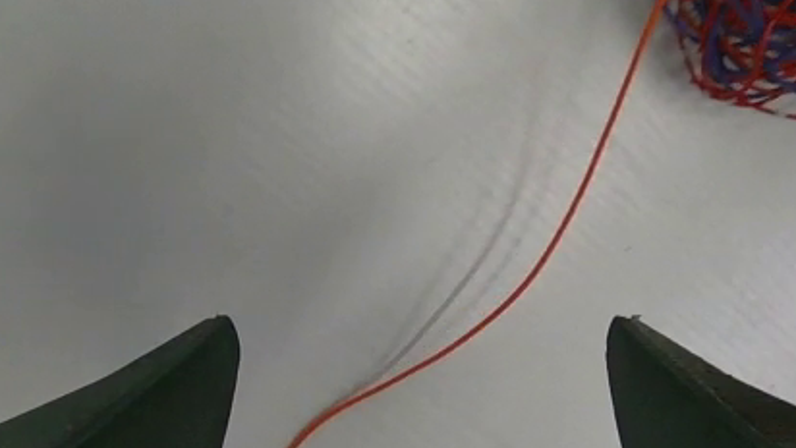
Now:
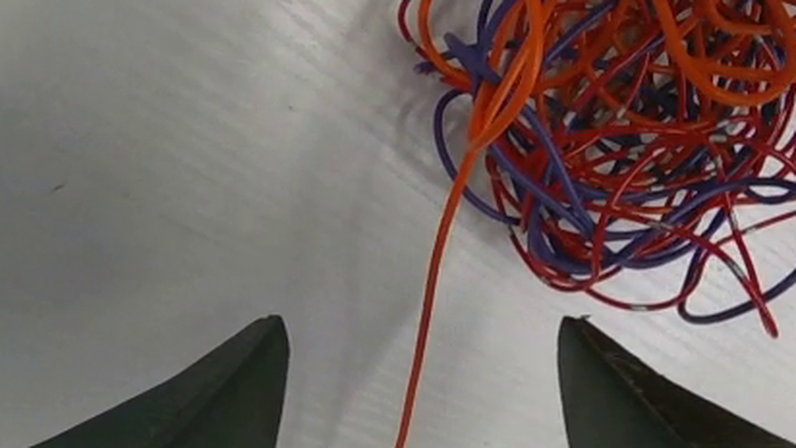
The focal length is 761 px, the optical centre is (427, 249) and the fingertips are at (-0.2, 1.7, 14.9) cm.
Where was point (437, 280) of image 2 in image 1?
[628, 87]
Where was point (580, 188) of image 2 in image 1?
out of view
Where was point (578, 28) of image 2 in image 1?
out of view
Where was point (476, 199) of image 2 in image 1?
[671, 16]
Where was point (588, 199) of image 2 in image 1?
[761, 7]
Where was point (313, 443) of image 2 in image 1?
[504, 198]
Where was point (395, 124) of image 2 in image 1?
out of view
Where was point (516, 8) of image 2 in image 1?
out of view
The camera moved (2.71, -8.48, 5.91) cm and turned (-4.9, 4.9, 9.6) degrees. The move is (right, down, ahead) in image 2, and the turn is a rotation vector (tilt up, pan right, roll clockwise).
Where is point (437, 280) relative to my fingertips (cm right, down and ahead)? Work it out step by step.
In image 1: (628, 87)
Lens distortion: small
With the camera's turn undone = (628, 87) rotated by (4.9, -4.9, -9.6) degrees = (529, -5)
Parallax in y = -5 − 280 = -285 px
Pixels from centre = -5 − 249 = -254 px
Depth = (focal length × move down − pixels from centre × move ahead) / parallax = (761 × (-8.48) − (-254) × 5.91) / (-285) = (-6453.28 − (-1501.14)) / (-285) = -4952.14 / (-285) = 17.4 cm
Right of the camera = (x − centre x) × depth / focal length = (437 − 427) × 17.4 / 761 = 0.2 cm
Down from the camera = (y − centre y) × depth / focal length = (280 − 249) × 17.4 / 761 = 0.7 cm
Offset = (right, down, depth) − fingertips = (0.2, 0.7, 17.4) − (-0.2, 1.7, 14.9) = (0.4, -1.0, 2.5) cm
Would the fingertips close on that exact spot? no
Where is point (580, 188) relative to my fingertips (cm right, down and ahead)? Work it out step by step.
In image 1: out of view, so can't triangulate
Depth by eye ≈ 14.9 cm
Right of the camera = (x − centre x) × depth / focal length = (580 − 427) × 14.9 / 761 = 3.0 cm
Down from the camera = (y − centre y) × depth / focal length = (188 − 249) × 14.9 / 761 = -1.2 cm
Offset = (right, down, depth) − fingertips = (3.0, -1.2, 14.9) − (-0.2, 1.7, 14.9) = (3.2, -2.9, 0.0) cm
Would the fingertips close on that exact spot? no
